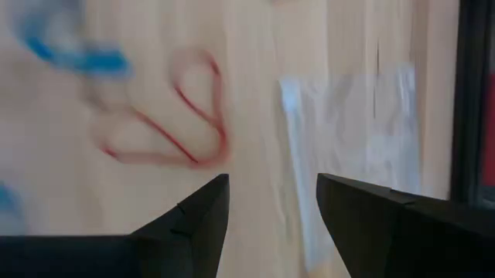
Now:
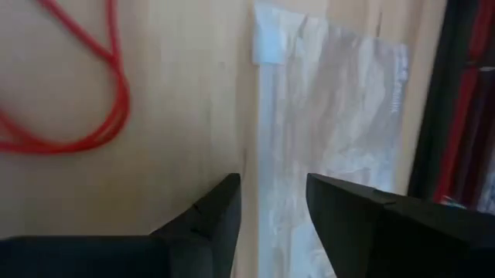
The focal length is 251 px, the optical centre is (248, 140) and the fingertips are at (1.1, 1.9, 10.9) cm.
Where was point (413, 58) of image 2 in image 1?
[425, 68]
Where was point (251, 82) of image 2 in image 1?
[284, 119]
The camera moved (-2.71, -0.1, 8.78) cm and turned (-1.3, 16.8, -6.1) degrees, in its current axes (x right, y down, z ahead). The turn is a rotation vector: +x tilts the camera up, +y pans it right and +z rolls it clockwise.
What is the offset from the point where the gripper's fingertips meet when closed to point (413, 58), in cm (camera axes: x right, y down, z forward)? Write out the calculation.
Match in image 1: (425, 68)
Lens distortion: small
With the camera's turn undone = (425, 68) rotated by (1.3, -16.8, 6.1) degrees = (338, 86)
Parallax in x = 338 - 413 = -75 px
Pixels from centre = 338 - 248 = 90 px
Depth = (focal length · move right - pixels from centre · move ahead) / parallax = (251 · (-2.71) - 90 · 8.78) / (-75) = (-680.21 - 790.2) / (-75) = -1470.41 / (-75) = 19.6 cm
Right of the camera ≈ 13.1 cm
Down from the camera ≈ -6.5 cm
From the fingertips = (right, down, depth) - fingertips = (13.1, -6.5, 19.6) - (1.1, 1.9, 10.9) = (12.0, -8.4, 8.7) cm
Would the fingertips close on that exact spot? no
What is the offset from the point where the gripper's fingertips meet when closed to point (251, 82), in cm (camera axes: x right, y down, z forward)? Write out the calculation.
Match in image 1: (284, 119)
Lens distortion: small
With the camera's turn undone = (284, 119) rotated by (1.3, -16.8, 6.1) degrees = (212, 113)
Parallax in x = 212 - 251 = -39 px
Pixels from centre = 212 - 248 = -36 px
Depth = (focal length · move right - pixels from centre · move ahead) / parallax = (251 · (-2.71) - (-36) · 8.78) / (-39) = (-680.21 - (-316.08)) / (-39) = -364.13 / (-39) = 9.3 cm
Right of the camera = (x - centre x) · depth / focal length = (251 - 248) · 9.3 / 251 = 0.1 cm
Down from the camera = (y - centre y) · depth / focal length = (82 - 140) · 9.3 / 251 = -2.1 cm
From the fingertips = (right, down, depth) - fingertips = (0.1, -2.1, 9.3) - (1.1, 1.9, 10.9) = (-1.0, -4.0, -1.6) cm
Would the fingertips close on that exact spot? no
